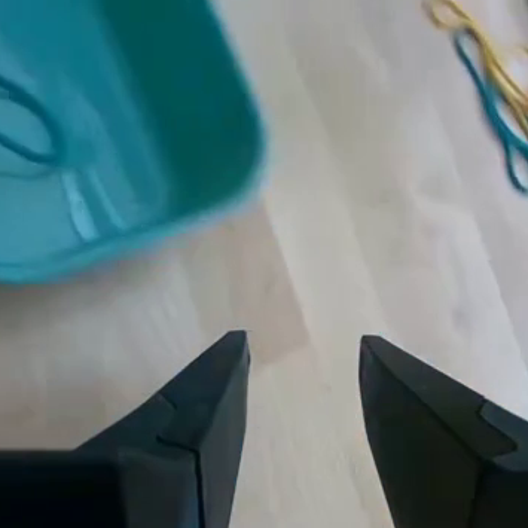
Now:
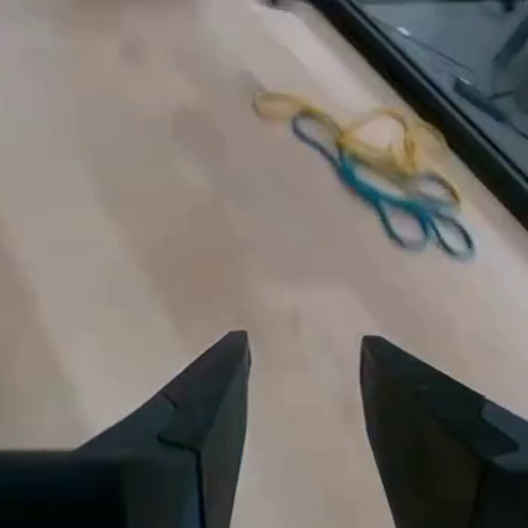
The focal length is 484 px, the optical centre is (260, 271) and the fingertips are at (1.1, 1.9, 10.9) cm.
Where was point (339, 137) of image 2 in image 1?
[490, 65]
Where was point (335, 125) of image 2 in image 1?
[488, 52]
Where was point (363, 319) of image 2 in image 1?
[479, 249]
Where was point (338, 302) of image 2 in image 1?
[463, 226]
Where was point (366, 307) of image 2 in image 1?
[482, 238]
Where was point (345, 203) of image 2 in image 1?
[483, 135]
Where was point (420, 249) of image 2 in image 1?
[527, 195]
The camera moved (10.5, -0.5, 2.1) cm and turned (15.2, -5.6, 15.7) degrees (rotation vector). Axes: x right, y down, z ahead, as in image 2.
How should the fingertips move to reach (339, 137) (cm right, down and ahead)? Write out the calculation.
Match in image 1: (490, 65)
Lens distortion: small
Corrected for the turn = (490, 65) rotated by (-15.2, 5.6, -15.7) degrees = (481, 140)
Parallax in x = 481 - 339 = 142 px
Pixels from centre = 481 - 260 = 221 px
Depth = (focal length * move right - pixels from centre * move ahead) / parallax = (484 * 10.5 - 221 * 2.1) / 142 = (5082 - 464.1) / 142 = 4617.9 / 142 = 32.5 cm
Right of the camera = (x - centre x) * depth / focal length = (339 - 260) * 32.5 / 484 = 5.3 cm
Down from the camera = (y - centre y) * depth / focal length = (137 - 271) * 32.5 / 484 = -9.0 cm
From the fingertips = (right, down, depth) - fingertips = (5.3, -9.0, 32.5) - (1.1, 1.9, 10.9) = (4.2, -10.9, 21.6) cm
Between the fingers? no
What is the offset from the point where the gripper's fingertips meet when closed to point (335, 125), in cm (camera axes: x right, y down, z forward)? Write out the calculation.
Match in image 1: (488, 52)
Lens distortion: small
Corrected for the turn = (488, 52) rotated by (-15.2, 5.6, -15.7) degrees = (474, 130)
Parallax in x = 474 - 335 = 139 px
Pixels from centre = 474 - 260 = 214 px
Depth = (focal length * move right - pixels from centre * move ahead) / parallax = (484 * 10.5 - 214 * 2.1) / 139 = (5082 - 449.4) / 139 = 4632.6 / 139 = 33.3 cm
Right of the camera = (x - centre x) * depth / focal length = (335 - 260) * 33.3 / 484 = 5.2 cm
Down from the camera = (y - centre y) * depth / focal length = (125 - 271) * 33.3 / 484 = -10.0 cm
From the fingertips = (right, down, depth) - fingertips = (5.2, -10.0, 33.3) - (1.1, 1.9, 10.9) = (4.1, -11.9, 22.4) cm
Between the fingers? no
